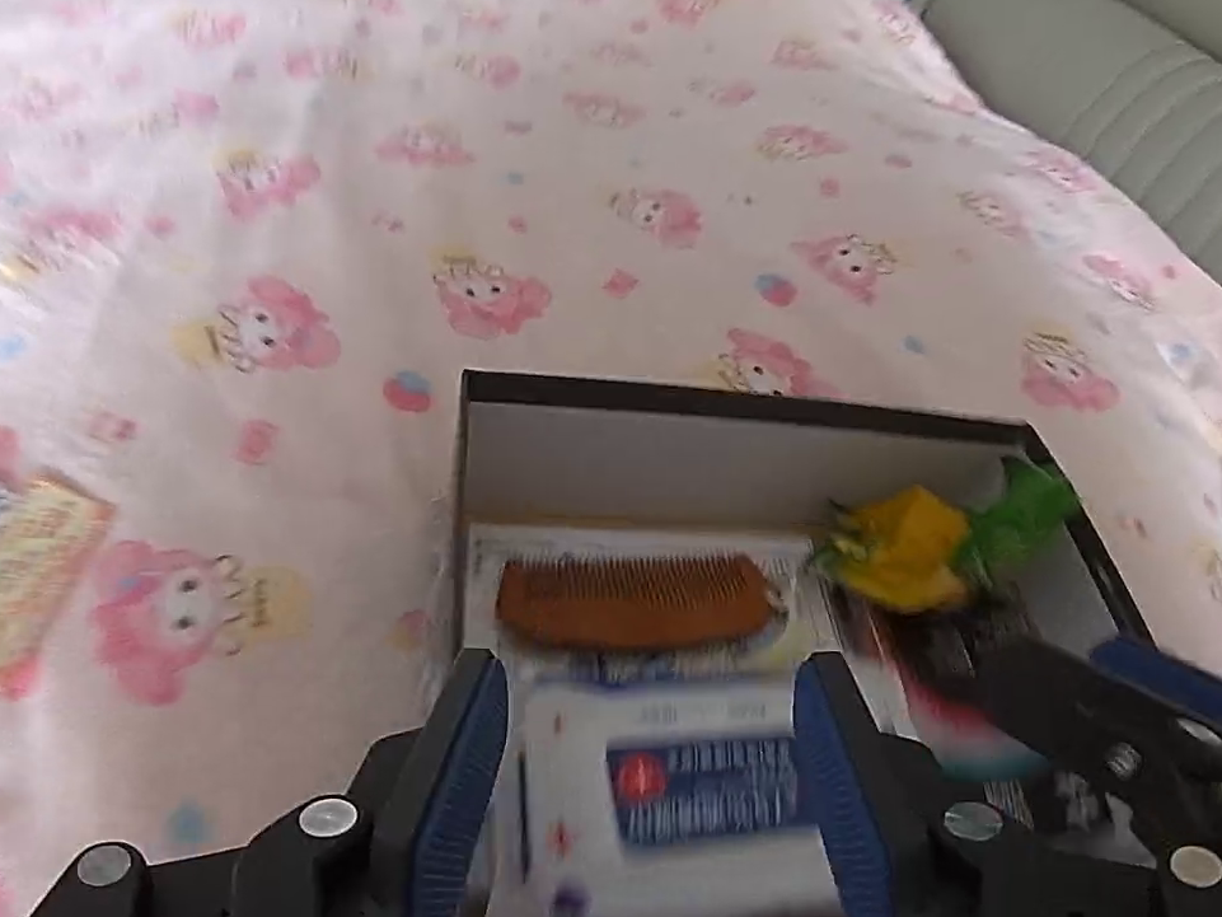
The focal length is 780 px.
- camera depth of the pink blanket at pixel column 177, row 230 (inches): 17.5
- object length the wooden comb (inches): 4.9
- camera-to-wooden comb distance (inches): 13.0
